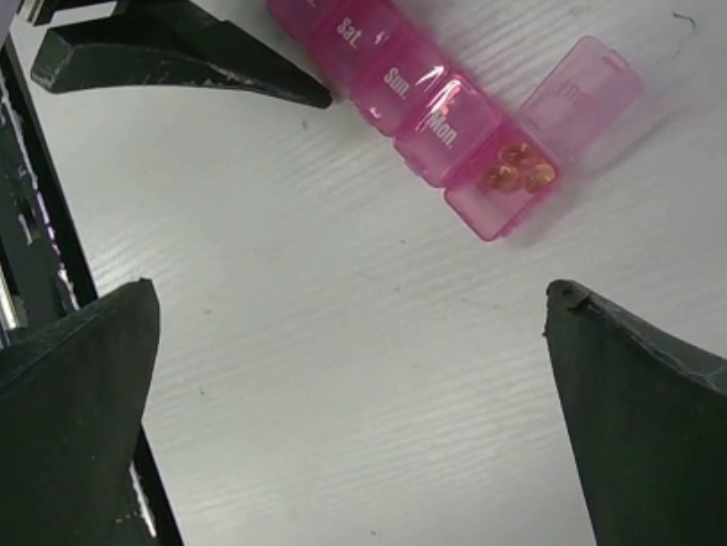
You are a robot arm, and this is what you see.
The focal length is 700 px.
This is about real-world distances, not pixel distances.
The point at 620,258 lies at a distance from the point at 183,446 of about 228 mm.
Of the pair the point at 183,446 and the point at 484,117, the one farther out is the point at 183,446.
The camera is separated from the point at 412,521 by 307 mm.
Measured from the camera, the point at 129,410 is 133 mm away.
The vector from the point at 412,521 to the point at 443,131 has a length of 166 mm.
